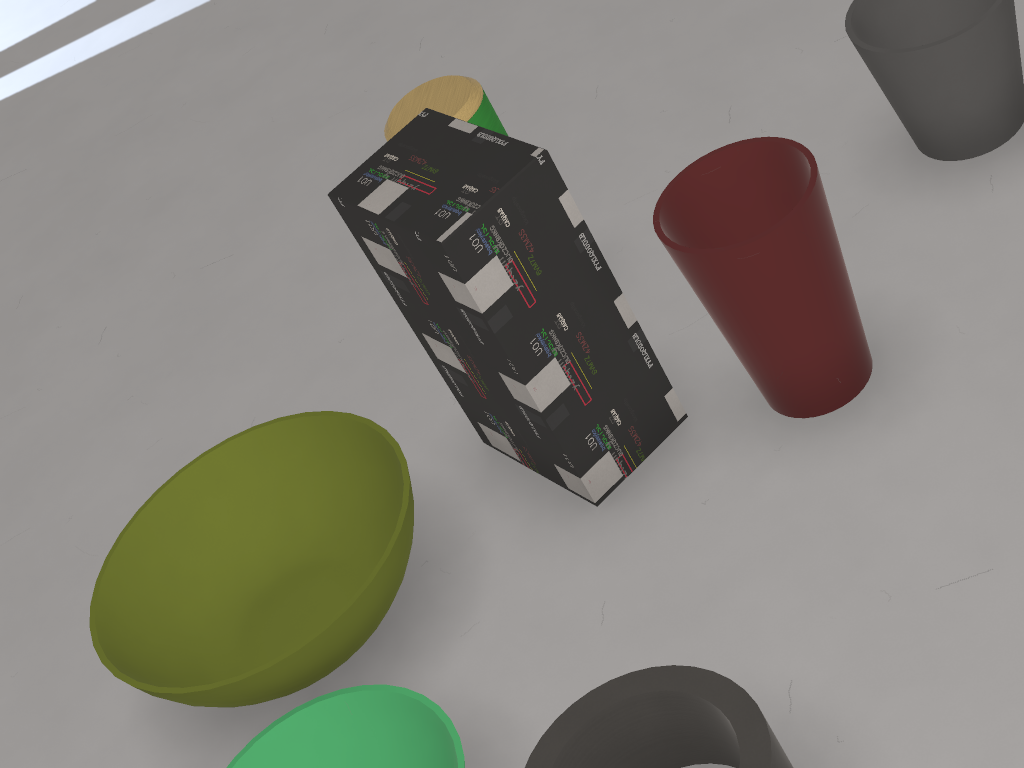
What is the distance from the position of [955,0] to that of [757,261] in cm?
24.4

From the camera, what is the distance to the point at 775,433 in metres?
0.864

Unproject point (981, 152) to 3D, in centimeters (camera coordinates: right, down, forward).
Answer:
(23.0, -11.3, 94.0)

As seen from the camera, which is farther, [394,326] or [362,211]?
[394,326]

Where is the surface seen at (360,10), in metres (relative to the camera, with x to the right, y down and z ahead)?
(-0.106, -0.261, 1.344)

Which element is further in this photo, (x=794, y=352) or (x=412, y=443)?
(x=412, y=443)

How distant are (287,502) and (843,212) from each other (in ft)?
1.019

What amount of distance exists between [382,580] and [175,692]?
0.101 meters

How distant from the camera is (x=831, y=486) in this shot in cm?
82.6

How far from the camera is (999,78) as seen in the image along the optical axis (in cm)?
91.3

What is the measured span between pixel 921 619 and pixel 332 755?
10.02 inches

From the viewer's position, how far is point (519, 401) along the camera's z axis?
85.3cm

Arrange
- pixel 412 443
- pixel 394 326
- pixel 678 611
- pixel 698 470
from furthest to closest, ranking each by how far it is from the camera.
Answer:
pixel 394 326
pixel 412 443
pixel 698 470
pixel 678 611

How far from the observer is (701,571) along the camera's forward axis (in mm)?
823

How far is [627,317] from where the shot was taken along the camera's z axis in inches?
33.61

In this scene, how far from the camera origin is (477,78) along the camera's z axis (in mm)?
1206

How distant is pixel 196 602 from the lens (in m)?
0.929
